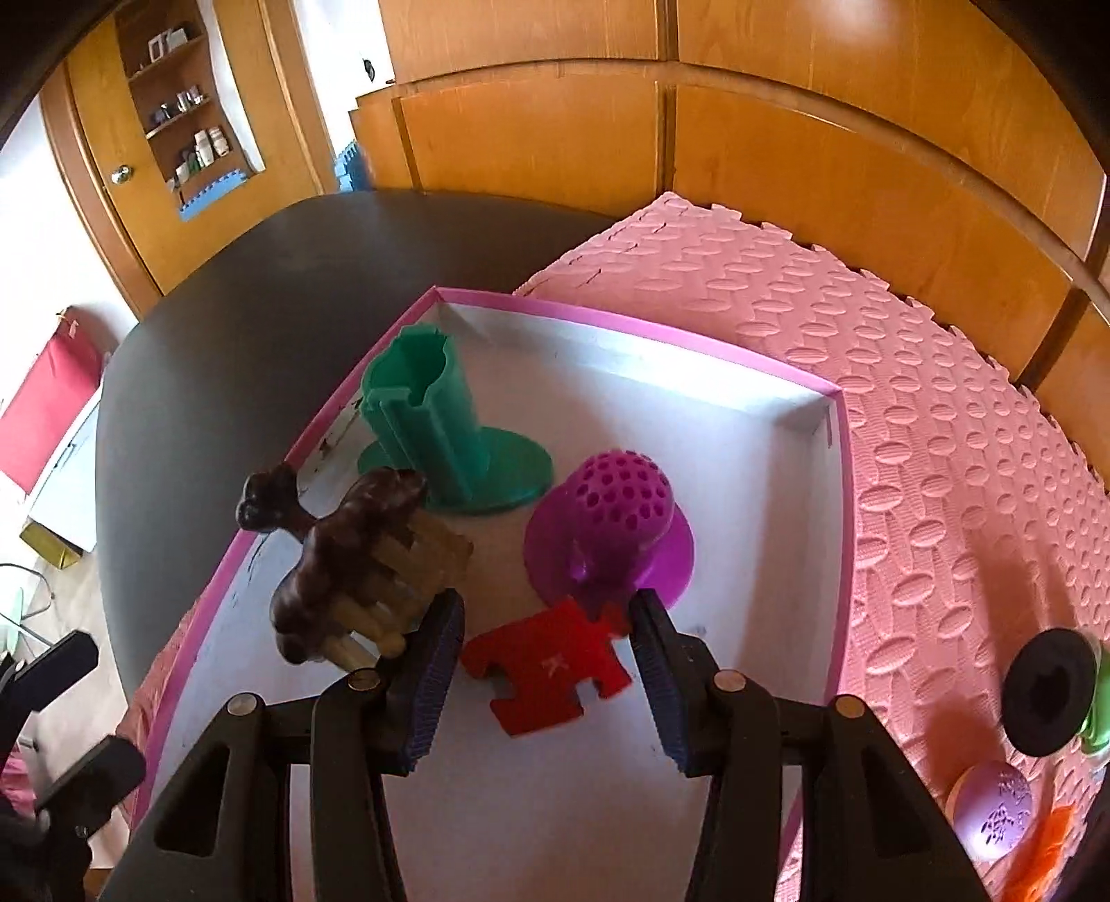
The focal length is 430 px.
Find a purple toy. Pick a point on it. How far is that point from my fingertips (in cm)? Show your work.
Where the fingertips would meet: at (549, 602), depth ~ 12.9 cm
Purple toy: at (607, 533), depth ~ 10.2 cm
Forward = object depth - fingertip depth = 10.2 - 12.9 = -2.7 cm
Right of the fingertips ~ 1.4 cm
Down from the fingertips ~ -2.5 cm
Total distance = sqrt(forward**2 + right**2 + down**2) = sqrt((-2.7)**2 + 1.4**2 + (-2.5)**2) = 3.9 cm
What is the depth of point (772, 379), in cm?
14.7
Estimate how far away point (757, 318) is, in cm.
20.4
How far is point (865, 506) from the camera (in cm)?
14.3
